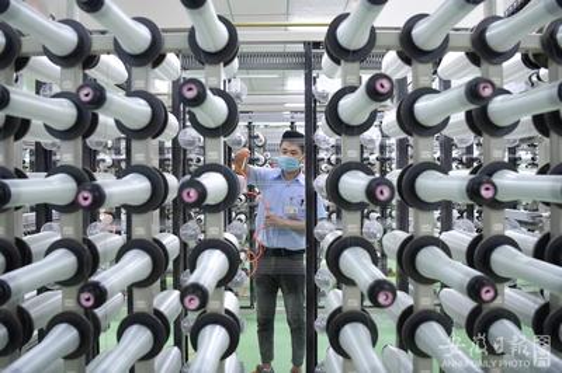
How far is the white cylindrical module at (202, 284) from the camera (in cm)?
115.1
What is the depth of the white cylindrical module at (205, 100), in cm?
115.1
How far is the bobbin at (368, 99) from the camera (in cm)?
115.1
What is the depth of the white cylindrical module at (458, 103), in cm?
115.1
